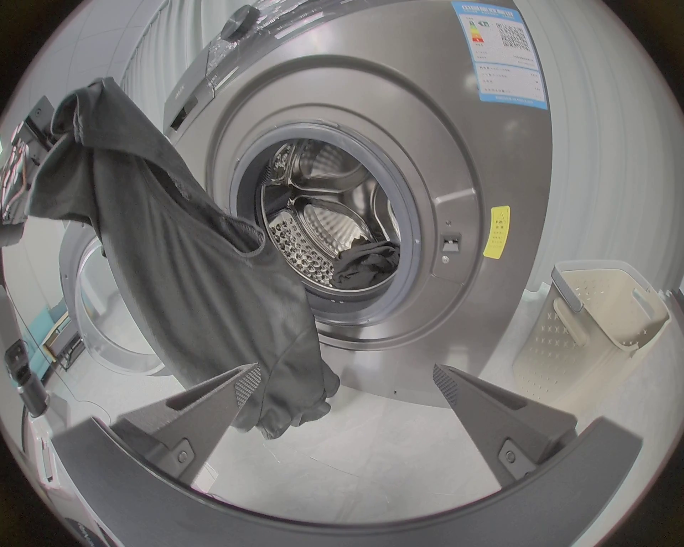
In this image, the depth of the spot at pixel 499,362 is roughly 23.1 cm.
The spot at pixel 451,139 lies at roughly 12.6 cm from the camera.
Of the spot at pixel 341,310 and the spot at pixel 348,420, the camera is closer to the spot at pixel 341,310.
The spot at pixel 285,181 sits 54.3 cm from the camera.
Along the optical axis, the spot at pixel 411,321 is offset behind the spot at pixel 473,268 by 8.2 cm.
